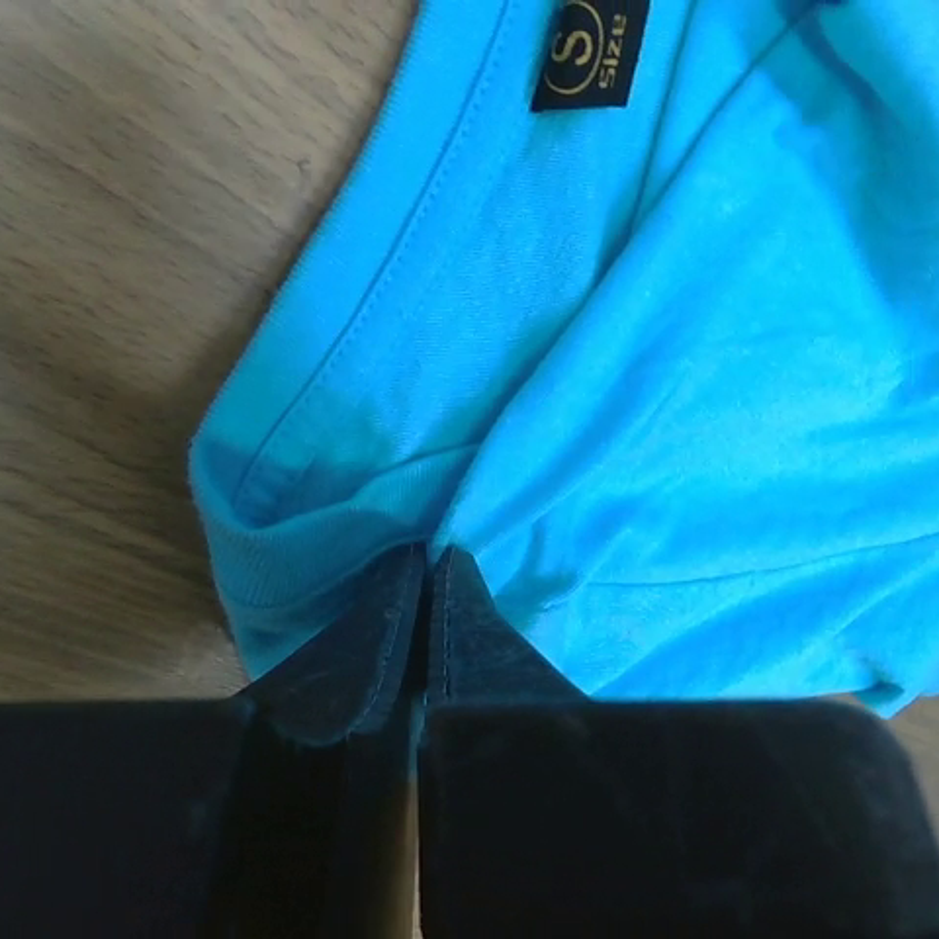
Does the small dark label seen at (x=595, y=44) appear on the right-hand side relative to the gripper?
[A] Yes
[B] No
[A]

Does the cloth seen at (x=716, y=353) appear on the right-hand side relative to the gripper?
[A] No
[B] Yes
[B]

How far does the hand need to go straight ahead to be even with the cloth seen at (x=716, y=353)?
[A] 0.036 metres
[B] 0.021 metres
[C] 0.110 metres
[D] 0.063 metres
[A]

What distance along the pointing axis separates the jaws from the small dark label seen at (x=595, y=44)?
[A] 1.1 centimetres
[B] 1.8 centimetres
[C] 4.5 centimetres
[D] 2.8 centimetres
[C]

